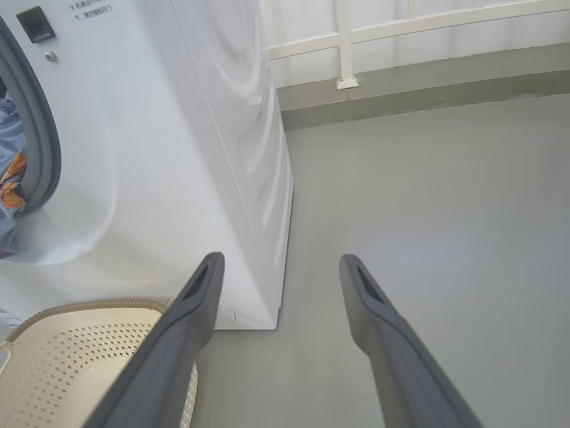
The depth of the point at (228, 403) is 37.4 cm.
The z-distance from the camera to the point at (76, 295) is 41.2 cm.
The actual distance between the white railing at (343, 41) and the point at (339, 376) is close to 78.1 cm.
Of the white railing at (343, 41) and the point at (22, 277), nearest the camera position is the point at (22, 277).
